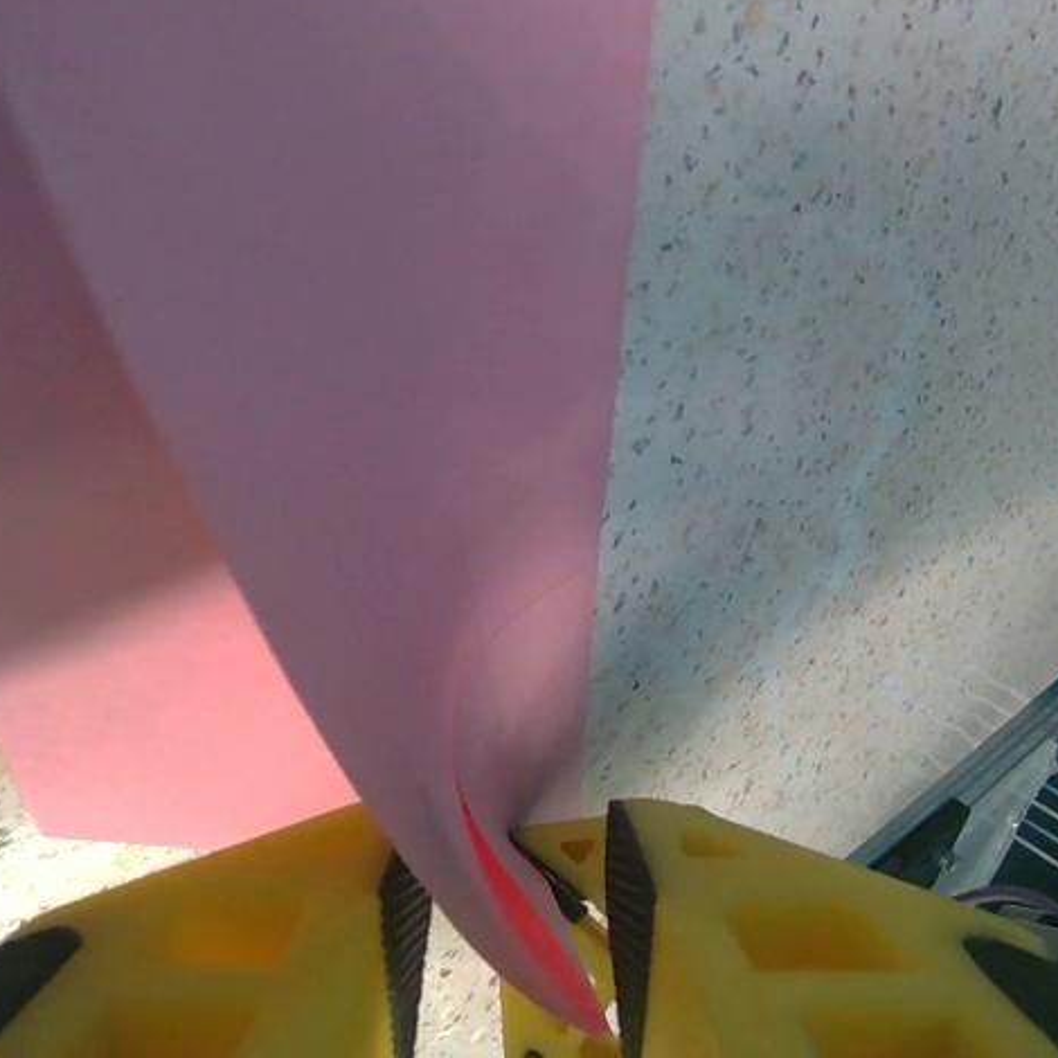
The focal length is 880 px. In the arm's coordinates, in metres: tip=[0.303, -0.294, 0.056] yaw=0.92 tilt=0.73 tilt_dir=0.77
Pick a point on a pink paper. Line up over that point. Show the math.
Pink paper: at (149, 721)
Going straight down, the gripper lands at: (311, 635)
Error right in the picture ~ -0.023 m
Error up in the picture ~ -0.004 m
Picture right, in the arm's axes = (cos(yaw), sin(yaw)) = (cos(0.92), sin(0.92)) = (0.606, 0.796)
Picture up, in the arm's axes = (-sin(yaw), cos(yaw)) = (-0.796, 0.606)
Move = error right * picture right + error up * picture up = -0.023 * (0.606, 0.796) + (-0.004) * (-0.796, 0.606) = (-0.011, -0.021) m
New position = tip + move = (0.303, -0.294) + (-0.011, -0.021) = (0.292, -0.315) m
Distance to move = sqrt((-0.011)**2 + (-0.021)**2) = 0.024 m
Lined up to begin with (within 0.02 m)? 0.024 >= 0.02, so no
